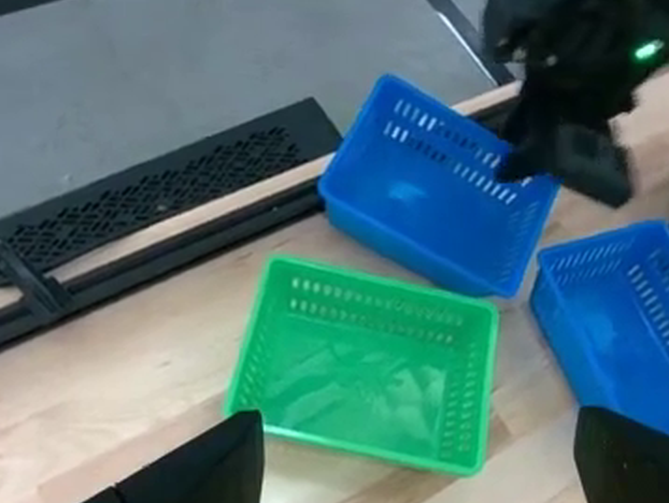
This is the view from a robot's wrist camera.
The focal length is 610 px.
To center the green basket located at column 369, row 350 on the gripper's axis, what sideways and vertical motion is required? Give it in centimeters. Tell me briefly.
You'd move 0.8 cm to the left and 10.7 cm down.

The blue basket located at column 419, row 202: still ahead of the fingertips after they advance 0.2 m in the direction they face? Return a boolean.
true

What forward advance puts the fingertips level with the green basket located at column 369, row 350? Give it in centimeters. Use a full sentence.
The forward distance from the fingertips along the tool axis to the green basket located at column 369, row 350 is 31.1 cm.

